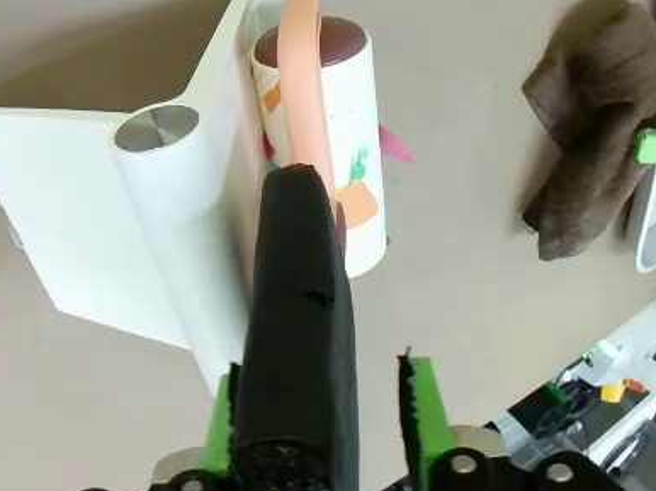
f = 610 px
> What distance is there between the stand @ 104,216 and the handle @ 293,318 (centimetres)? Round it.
I'd say 9 centimeters.
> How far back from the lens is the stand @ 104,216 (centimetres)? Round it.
Its depth is about 19 centimeters.
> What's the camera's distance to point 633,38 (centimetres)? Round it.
32 centimeters or so.
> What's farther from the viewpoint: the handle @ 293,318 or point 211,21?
The farther one is point 211,21.
